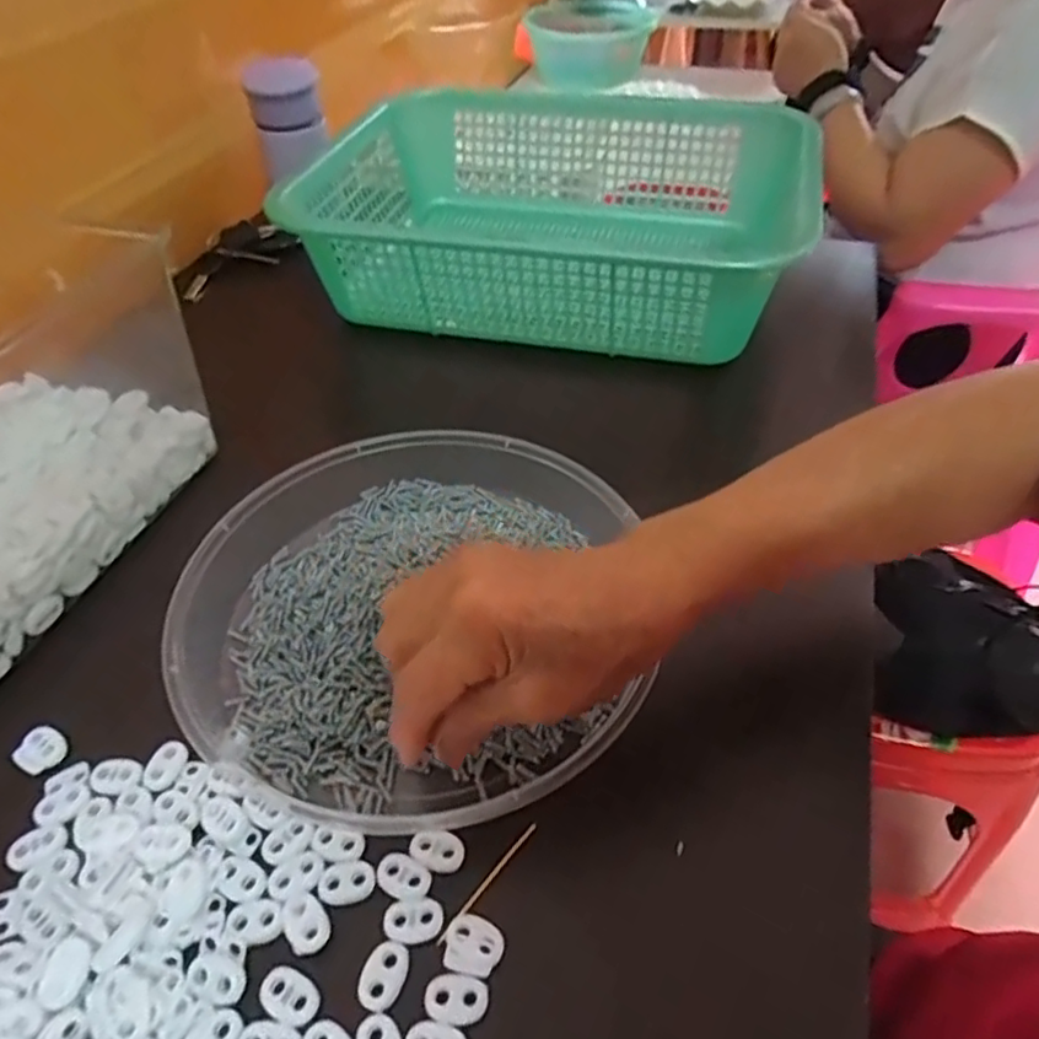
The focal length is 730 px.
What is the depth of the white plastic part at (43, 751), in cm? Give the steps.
Edge pixels: (58, 730), (26, 774)
Real size ~ 2.5 cm
Apparent size = sqrt((58 - 26)**2 + (774 - 730)**2) = 54 px
Depth = focal length * real size / apparent size = 730 * 2.5 / 54 = 33.8 cm
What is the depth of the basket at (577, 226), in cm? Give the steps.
Edge pixels: (264, 209), (820, 237)
Real size ~ 45.2 cm
Apparent size = sqrt((820 - 264)**2 + (237 - 209)**2) = 557 px
Depth = focal length * real size / apparent size = 730 * 45.2 / 557 = 59.2 cm
